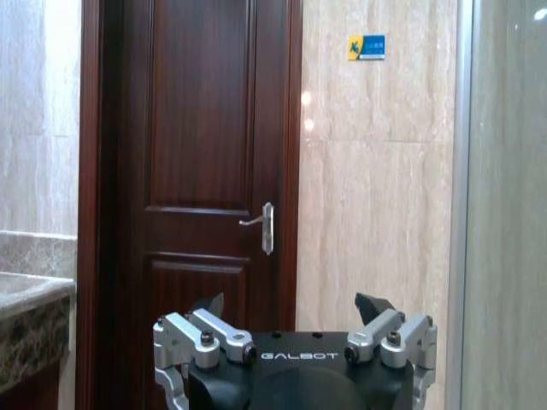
In the real scene, the surface at 401,225 and the surface at 490,143 are separated by 33 cm, point to point.
Given the surface at 410,303 and the surface at 20,19, the farther one from the lens is the surface at 20,19.
The distance separating the surface at 20,19 and the surface at 485,284 is roughly 182 cm.
Seen from the camera, the surface at 337,70 lies at a depth of 95 cm.
The estimated depth of the surface at 401,225 from the camera is 91 cm.
Between the surface at 115,225 and the surface at 485,284, the object deeper in the scene is the surface at 115,225.
From the look of it, the surface at 490,143 is 86 cm from the camera.
